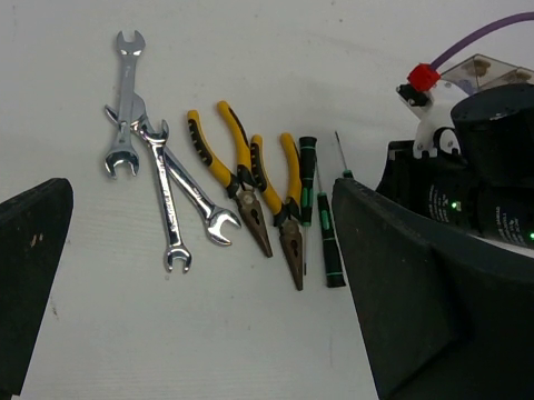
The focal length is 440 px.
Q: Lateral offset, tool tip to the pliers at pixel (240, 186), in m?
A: Close to 0.029 metres right.
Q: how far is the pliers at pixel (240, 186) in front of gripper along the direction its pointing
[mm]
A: Around 156 millimetres forward.
